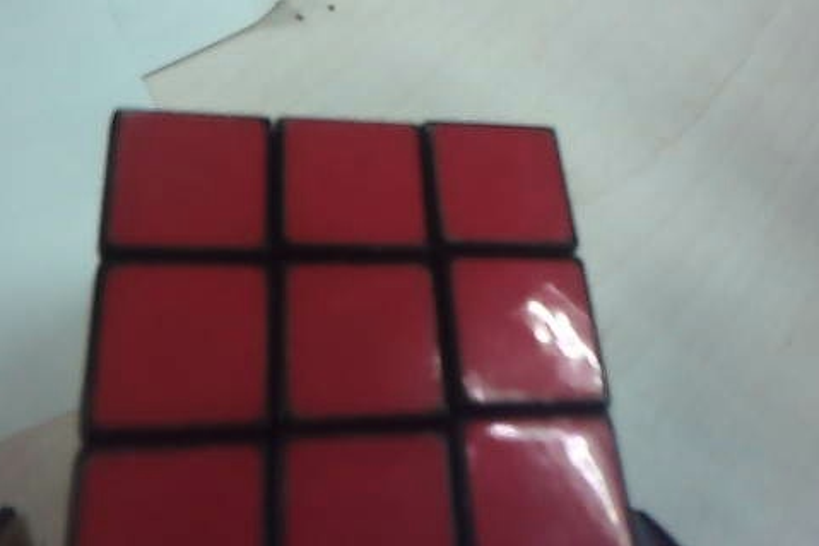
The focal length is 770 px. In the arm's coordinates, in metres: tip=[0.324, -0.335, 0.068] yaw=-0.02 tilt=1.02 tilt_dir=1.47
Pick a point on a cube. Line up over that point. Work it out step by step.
Cube: pixel (349, 362)
Going straight down, the gripper lands at: (320, 518)
Offset right in the picture ~ 0.001 m
Offset up in the picture ~ 0.013 m
Picture right, in the arm's axes = (cos(yaw), sin(yaw)) = (cos(-0.02), sin(-0.02)) = (1.000, -0.020)
Picture up, in the arm's axes = (-sin(yaw), cos(yaw)) = (0.020, 1.000)
Move = offset right * picture right + offset up * picture up = 0.001 * (1.000, -0.020) + 0.013 * (0.020, 1.000) = (0.001, 0.013) m
Target = tip + move = (0.324, -0.335) + (0.001, 0.013) = (0.325, -0.322) m
Distance to move = sqrt(0.001**2 + 0.013**2) = 0.013 m
Lined up to begin with (within 0.02 m)? 0.013 < 0.02, so yes
